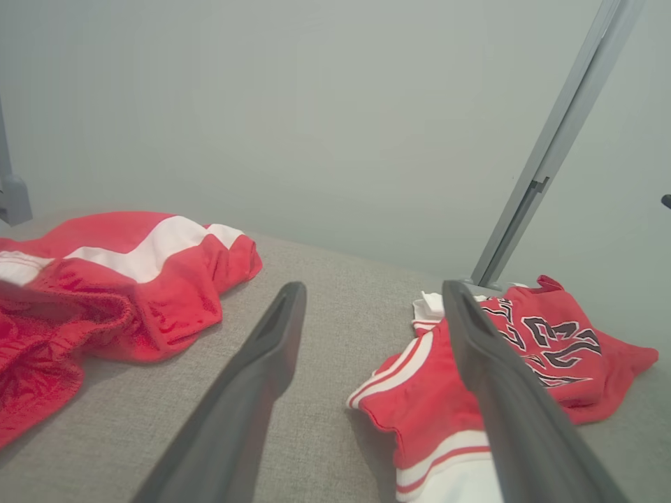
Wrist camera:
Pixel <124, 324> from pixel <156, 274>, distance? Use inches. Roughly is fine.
3 in.
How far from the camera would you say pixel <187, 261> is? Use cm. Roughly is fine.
29 cm.
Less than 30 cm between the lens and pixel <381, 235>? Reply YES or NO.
NO.
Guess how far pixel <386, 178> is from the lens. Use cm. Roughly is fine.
67 cm.
